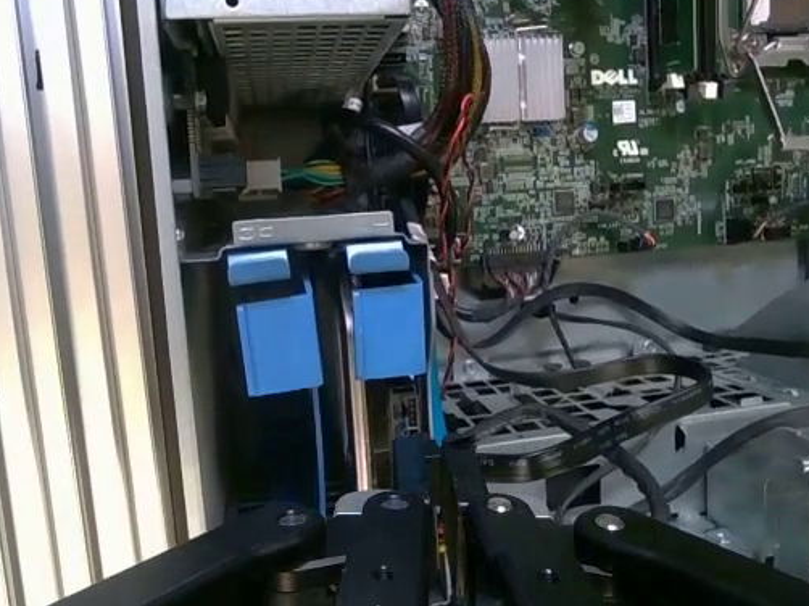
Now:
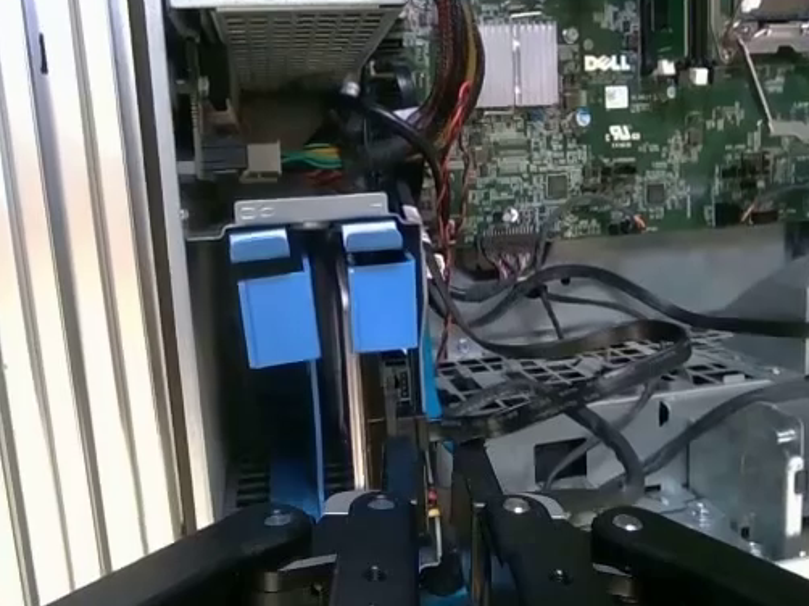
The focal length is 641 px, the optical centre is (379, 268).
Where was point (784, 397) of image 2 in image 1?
[806, 422]
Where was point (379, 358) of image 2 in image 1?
[385, 385]
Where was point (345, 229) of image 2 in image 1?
[350, 250]
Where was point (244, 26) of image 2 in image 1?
[243, 38]
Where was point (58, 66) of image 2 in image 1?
[54, 83]
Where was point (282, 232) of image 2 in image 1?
[283, 253]
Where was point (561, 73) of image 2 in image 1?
[567, 87]
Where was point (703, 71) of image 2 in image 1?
[712, 85]
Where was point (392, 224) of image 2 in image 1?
[398, 244]
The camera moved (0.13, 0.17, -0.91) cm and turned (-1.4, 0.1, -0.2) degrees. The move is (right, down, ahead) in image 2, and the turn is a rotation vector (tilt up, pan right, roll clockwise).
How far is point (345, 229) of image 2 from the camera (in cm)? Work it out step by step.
Match in image 1: (350, 250)
Lens distortion: small
With the camera's turn undone = (350, 250) rotated by (1.4, -0.1, 0.2) degrees = (349, 234)
Disparity in y = 234 - 229 = 5 px, too small to triangulate
Estimated depth ≈ 18.4 cm
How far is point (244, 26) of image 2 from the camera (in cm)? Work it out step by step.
Match in image 1: (243, 38)
Lens distortion: small
With the camera's turn undone = (243, 38) rotated by (1.4, -0.1, 0.2) degrees = (241, 20)
Disparity in y = 20 - 26 = -6 px, too small to triangulate
Estimated depth ≈ 18.3 cm
